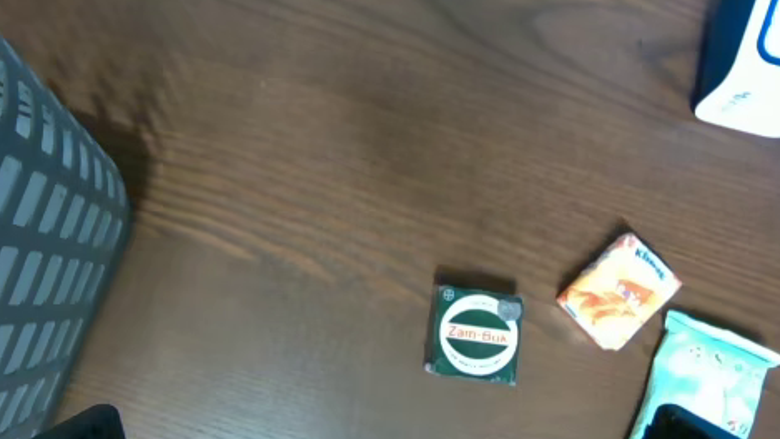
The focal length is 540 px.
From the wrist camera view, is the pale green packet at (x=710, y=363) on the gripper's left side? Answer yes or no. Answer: no
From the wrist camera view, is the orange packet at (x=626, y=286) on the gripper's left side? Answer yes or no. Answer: no
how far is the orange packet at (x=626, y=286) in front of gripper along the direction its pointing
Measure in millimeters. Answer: 269 mm
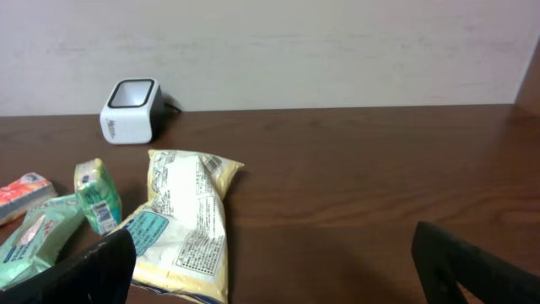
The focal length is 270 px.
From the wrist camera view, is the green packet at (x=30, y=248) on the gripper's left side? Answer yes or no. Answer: yes
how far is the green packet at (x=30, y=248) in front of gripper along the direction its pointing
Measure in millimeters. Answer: 127 mm
